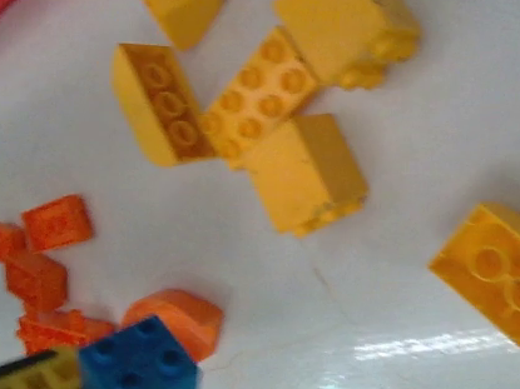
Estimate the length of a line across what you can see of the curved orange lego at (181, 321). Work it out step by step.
Actual span ~ 5.4 cm
Endpoints: (138, 301), (217, 339)
Span in pixels = sqrt((217 - 138)**2 + (339 - 301)**2) = 88 px
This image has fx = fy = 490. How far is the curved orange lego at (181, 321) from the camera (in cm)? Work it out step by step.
Depth = focal length * actual span / span in pixels = 490 * 5.4 / 88 = 30.1 cm
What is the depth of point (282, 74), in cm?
20.7
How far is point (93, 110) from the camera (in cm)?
30.0
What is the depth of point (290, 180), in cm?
19.4
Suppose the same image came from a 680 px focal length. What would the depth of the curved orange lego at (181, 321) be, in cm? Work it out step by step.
Depth = focal length * actual span / span in pixels = 680 * 5.4 / 88 = 41.7 cm
